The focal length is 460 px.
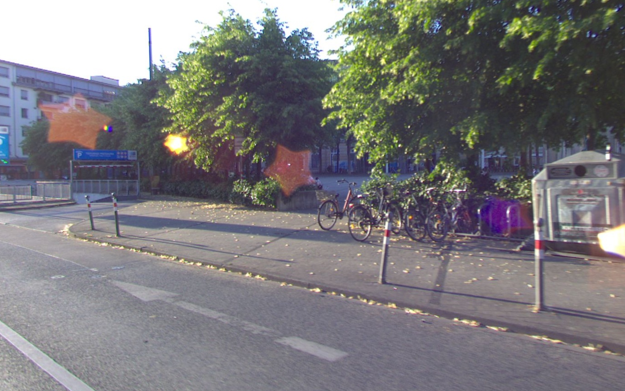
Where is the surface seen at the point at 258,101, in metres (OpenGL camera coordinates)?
(-1.95, 3.28, -16.45)

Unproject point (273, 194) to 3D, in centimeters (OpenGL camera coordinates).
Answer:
(-136, 4, -1618)

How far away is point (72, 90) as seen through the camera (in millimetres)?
81025

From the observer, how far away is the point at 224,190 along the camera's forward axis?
2039cm

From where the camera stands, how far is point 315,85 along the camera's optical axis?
16.7 metres

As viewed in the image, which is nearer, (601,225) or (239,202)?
(601,225)

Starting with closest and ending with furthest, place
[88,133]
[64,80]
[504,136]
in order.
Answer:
[504,136], [88,133], [64,80]

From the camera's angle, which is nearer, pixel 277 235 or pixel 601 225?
pixel 601 225

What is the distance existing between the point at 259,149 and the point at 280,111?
1.59m

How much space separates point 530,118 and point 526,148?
63cm

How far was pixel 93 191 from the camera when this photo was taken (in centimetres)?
3373

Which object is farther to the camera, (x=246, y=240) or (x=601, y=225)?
(x=246, y=240)

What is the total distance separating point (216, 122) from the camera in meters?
19.0

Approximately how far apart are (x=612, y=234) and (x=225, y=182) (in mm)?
16818

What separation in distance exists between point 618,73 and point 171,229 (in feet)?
36.2

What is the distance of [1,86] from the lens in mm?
69514

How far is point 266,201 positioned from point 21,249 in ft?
25.4

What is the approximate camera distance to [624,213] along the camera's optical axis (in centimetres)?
629

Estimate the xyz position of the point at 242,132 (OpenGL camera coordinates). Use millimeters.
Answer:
(-2711, 2409, -17828)

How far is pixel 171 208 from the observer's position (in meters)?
19.1

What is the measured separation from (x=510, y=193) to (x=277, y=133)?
941cm

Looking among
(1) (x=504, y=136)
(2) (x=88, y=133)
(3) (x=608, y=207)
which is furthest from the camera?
(2) (x=88, y=133)

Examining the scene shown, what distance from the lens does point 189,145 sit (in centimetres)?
2150
